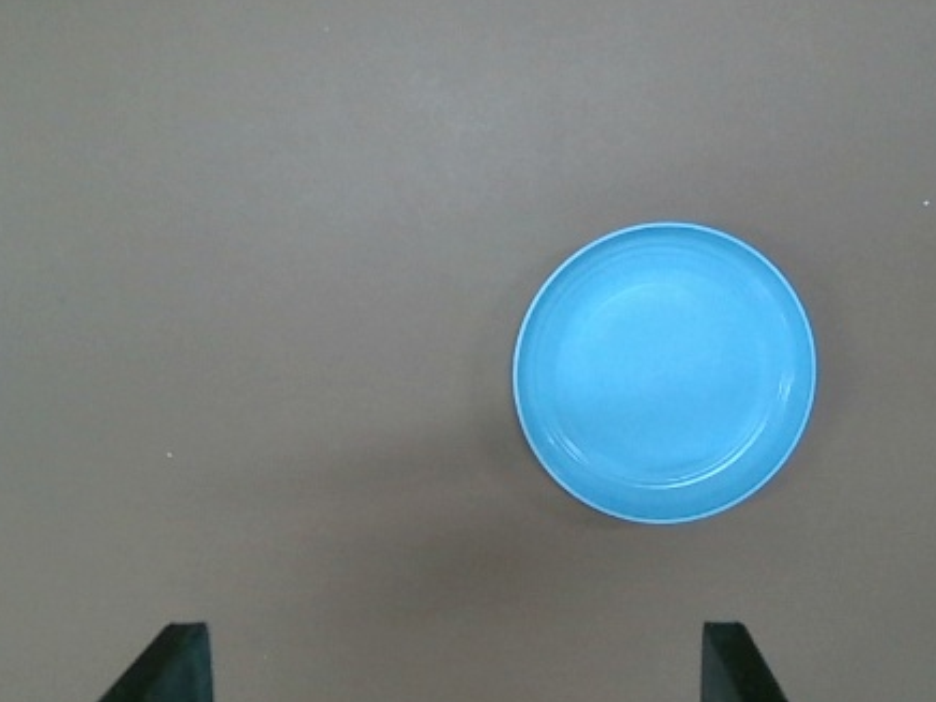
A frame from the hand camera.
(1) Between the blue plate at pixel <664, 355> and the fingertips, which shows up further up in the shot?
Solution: the blue plate at pixel <664, 355>
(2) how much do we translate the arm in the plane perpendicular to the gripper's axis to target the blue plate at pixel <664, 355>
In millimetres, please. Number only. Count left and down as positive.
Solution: (-112, -9)
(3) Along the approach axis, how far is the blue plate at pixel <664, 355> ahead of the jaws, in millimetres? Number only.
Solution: 393
